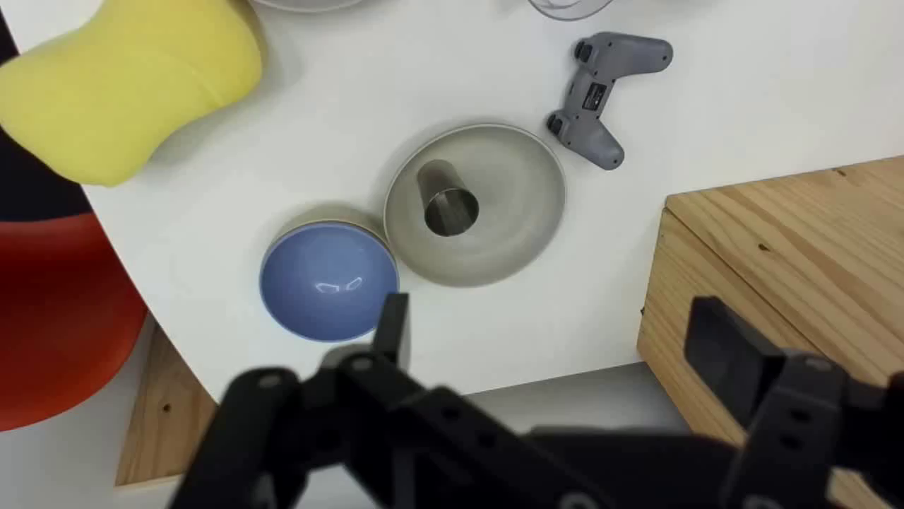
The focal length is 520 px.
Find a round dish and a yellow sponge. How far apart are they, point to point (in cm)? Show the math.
Round dish: pixel (506, 165), depth ≈ 62.7 cm
Yellow sponge: pixel (161, 61), depth ≈ 43.1 cm
Difference across the image ≈ 31.2 cm
Depth difference = 62.7 − 43.1 = 19.6 cm
Straight-line distance = √(difference across the image² + depth difference²) = √(31.2² + 19.6²) = 36.8 cm
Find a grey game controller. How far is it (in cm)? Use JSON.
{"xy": [613, 55], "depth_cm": 54.4}
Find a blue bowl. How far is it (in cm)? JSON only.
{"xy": [328, 271], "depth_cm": 62.3}
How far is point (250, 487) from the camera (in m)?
0.080
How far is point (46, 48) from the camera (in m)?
0.417
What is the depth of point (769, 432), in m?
0.087
